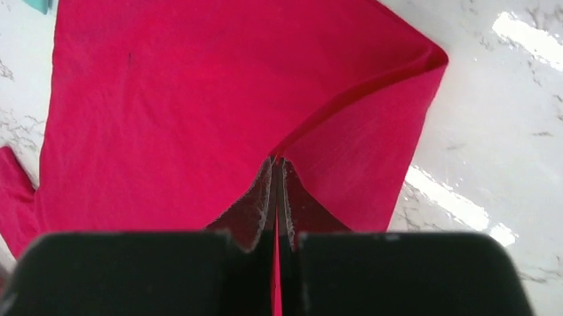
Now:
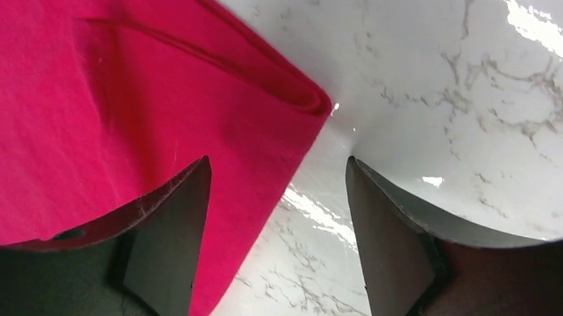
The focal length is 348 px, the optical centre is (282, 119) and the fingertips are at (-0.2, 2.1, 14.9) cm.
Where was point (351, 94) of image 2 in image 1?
[458, 44]
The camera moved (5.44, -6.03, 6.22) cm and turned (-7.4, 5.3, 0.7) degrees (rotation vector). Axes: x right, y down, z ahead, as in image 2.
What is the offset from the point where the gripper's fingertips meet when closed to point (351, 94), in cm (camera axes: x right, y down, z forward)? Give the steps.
In image 1: (458, 44)
Lens distortion: small
Corrected for the turn = (458, 44) rotated by (7.4, -5.3, -0.7) degrees = (424, -2)
Disparity in y = -2 - 94 = -96 px
Pixels from centre = -2 - 119 = -121 px
Depth = (focal length · move down - pixels from centre · move ahead) / disparity = (348 · (-6.03) - (-121) · 6.22) / (-96) = (-2098.44 - (-752.62)) / (-96) = -1345.82 / (-96) = 14.0 cm
Right of the camera = (x - centre x) · depth / focal length = (351 - 282) · 14.0 / 348 = 2.8 cm
Down from the camera = (y - centre y) · depth / focal length = (94 - 119) · 14.0 / 348 = -1.0 cm
Offset = (right, down, depth) - fingertips = (2.8, -1.0, 14.0) - (-0.2, 2.1, 14.9) = (3.0, -3.1, -0.9) cm
Is that point where the fingertips would close? no
